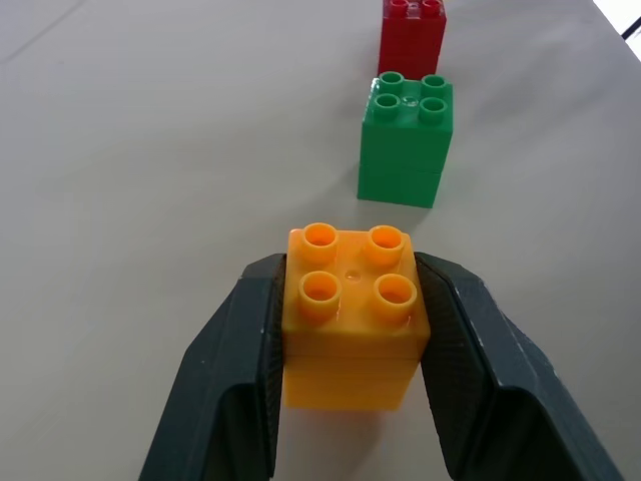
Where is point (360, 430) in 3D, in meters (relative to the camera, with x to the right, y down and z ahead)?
(0.009, 0.045, 0.093)

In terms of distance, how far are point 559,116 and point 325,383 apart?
0.174 m

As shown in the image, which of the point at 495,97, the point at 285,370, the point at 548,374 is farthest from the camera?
the point at 495,97

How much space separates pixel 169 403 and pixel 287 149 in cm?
14.5

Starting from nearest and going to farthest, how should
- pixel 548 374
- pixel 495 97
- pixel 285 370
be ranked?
pixel 548 374 → pixel 285 370 → pixel 495 97

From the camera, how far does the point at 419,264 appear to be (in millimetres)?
91

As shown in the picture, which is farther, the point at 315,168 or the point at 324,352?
the point at 315,168

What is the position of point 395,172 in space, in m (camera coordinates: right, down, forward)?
(0.028, -0.026, 0.151)

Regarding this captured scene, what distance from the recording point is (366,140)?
14.3cm

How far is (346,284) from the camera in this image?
88 mm

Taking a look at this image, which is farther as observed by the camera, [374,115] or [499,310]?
[374,115]

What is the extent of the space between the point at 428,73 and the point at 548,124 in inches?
2.57

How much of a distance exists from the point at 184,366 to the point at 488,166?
0.149 meters

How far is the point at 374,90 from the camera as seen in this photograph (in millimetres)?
149

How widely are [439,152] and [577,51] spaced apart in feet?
0.518

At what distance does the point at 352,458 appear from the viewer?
0.292 feet

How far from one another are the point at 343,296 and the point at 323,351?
12mm

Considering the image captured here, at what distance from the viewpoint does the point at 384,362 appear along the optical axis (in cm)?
8.6

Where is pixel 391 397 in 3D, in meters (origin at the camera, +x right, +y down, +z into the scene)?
(0.017, 0.038, 0.095)

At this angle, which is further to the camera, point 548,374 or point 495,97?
point 495,97

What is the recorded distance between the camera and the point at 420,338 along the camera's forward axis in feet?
0.263

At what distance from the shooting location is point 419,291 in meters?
0.088

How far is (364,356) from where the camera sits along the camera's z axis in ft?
0.278
